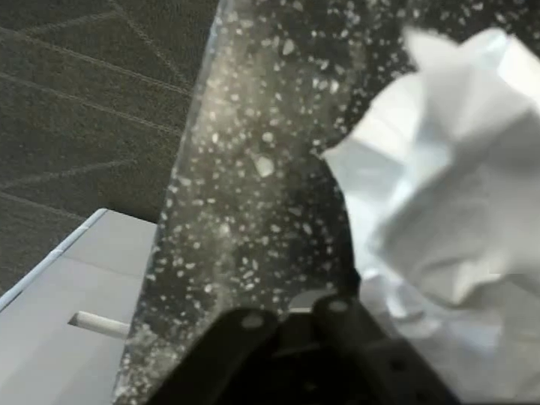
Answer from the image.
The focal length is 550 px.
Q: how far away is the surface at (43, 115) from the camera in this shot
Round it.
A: Depth: 108cm.
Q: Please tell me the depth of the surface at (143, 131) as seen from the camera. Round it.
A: Depth: 106cm.
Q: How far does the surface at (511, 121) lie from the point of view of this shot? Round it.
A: 11cm from the camera.
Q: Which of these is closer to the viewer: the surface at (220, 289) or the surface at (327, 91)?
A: The surface at (327, 91) is closer.
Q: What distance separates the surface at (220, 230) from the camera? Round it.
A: It's 17cm away.
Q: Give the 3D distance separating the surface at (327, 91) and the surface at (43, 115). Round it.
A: Looks like 103cm.
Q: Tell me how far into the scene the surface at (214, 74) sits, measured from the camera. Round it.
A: It's roughly 15cm from the lens.
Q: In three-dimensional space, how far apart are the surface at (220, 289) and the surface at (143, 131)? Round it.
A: Best guess: 93cm.
